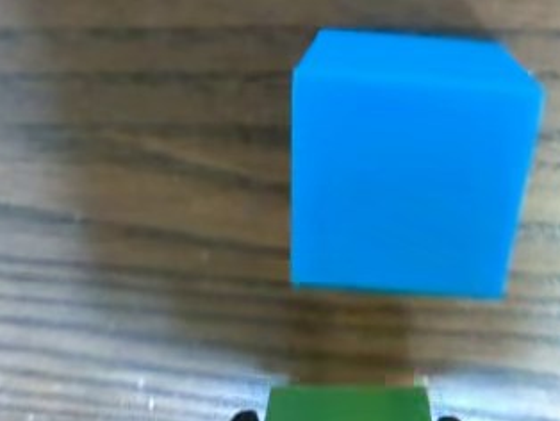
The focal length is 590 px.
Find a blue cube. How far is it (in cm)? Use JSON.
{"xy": [418, 107], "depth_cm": 6.2}
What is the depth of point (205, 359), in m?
0.112
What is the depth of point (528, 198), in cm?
9.4
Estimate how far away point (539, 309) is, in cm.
10.4
